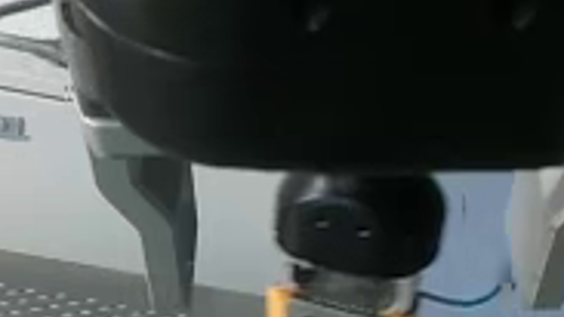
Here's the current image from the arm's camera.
Q1. Next: the surface at x=217, y=201 or the surface at x=297, y=195, which is closer to the camera? Use a full sentence.
A1. The surface at x=217, y=201 and the surface at x=297, y=195 differ in depth, and the closer of them is the surface at x=297, y=195.

Q2. Does the gap between the lens and the surface at x=445, y=260 exceed 50 centimetres? Write 1 for yes and 0 for no.
A2. 1

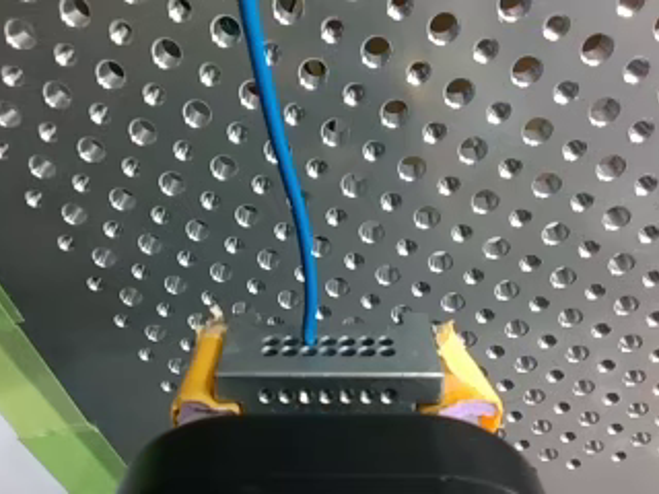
Q3. Next: the surface at x=44, y=422 or the surface at x=373, y=192, which is closer to the camera? Use a full sentence.
A3. The surface at x=44, y=422 and the surface at x=373, y=192 differ in depth, and the closer of them is the surface at x=373, y=192.

Q4. Does the gap between the lens and the surface at x=579, y=235 exceed 10 centimetres? Write 1 for yes and 0 for no.
A4. 1

